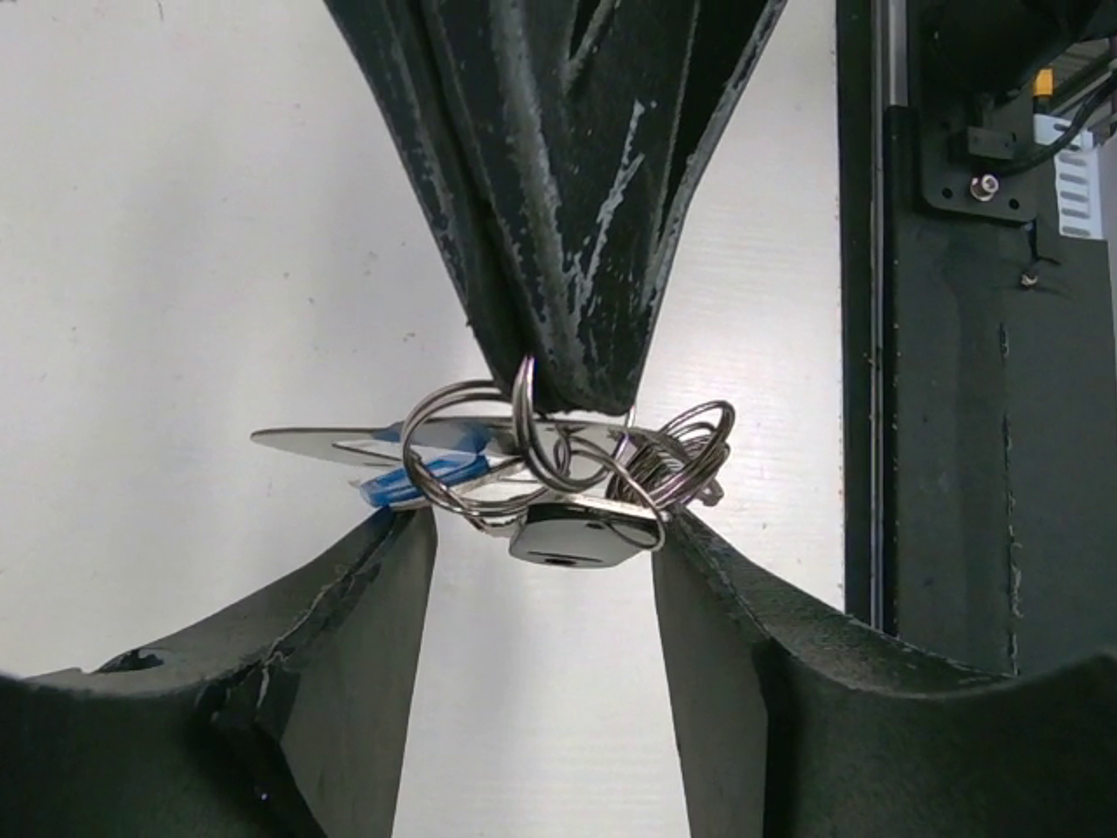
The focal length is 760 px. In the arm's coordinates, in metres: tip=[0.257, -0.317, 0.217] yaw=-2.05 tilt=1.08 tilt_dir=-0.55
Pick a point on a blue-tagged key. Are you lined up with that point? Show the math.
Blue-tagged key: at (391, 493)
Going straight down, the gripper lands at: (539, 519)
Offset right in the image ≈ -0.028 m
Offset up in the image ≈ 0.004 m
Image right, in the arm's axes = (cos(yaw), sin(yaw)) = (cos(-2.05), sin(-2.05)) = (-0.461, -0.887)
Image up, in the arm's axes = (-sin(yaw), cos(yaw)) = (0.887, -0.461)
Move = offset right × image right + offset up × image up = -0.028 × (-0.461, -0.887) + 0.004 × (0.887, -0.461) = (0.016, 0.023) m
New position = tip + move = (0.257, -0.317) + (0.016, 0.023) = (0.273, -0.294) m
Distance to move = √(0.016² + 0.023²) = 0.028 m
Lined up (within 0.02 m)? 0.028 ≥ 0.02, so no
